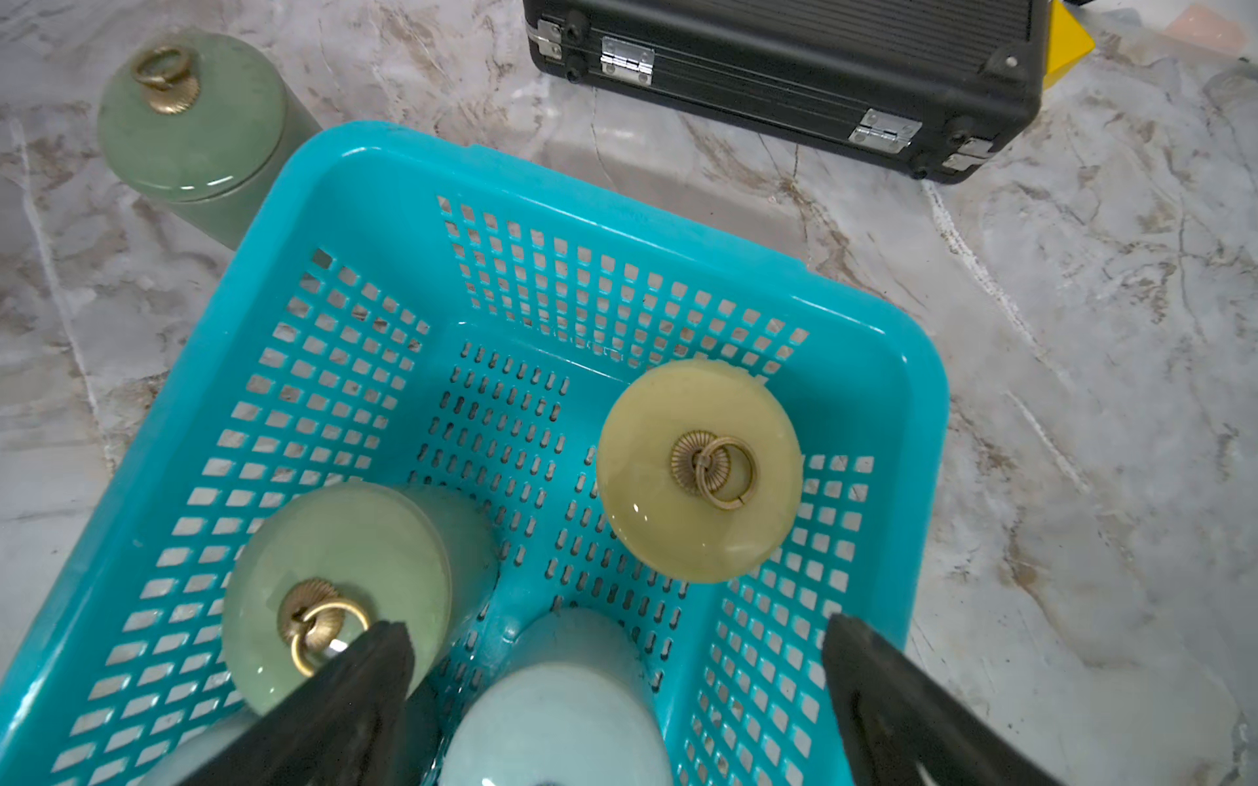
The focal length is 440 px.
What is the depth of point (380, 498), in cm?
16.2
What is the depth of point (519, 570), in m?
0.24
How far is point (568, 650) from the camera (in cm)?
17.2
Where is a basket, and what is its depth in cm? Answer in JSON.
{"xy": [447, 301], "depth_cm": 24.6}
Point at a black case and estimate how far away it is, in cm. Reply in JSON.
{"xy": [832, 74], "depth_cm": 24.7}
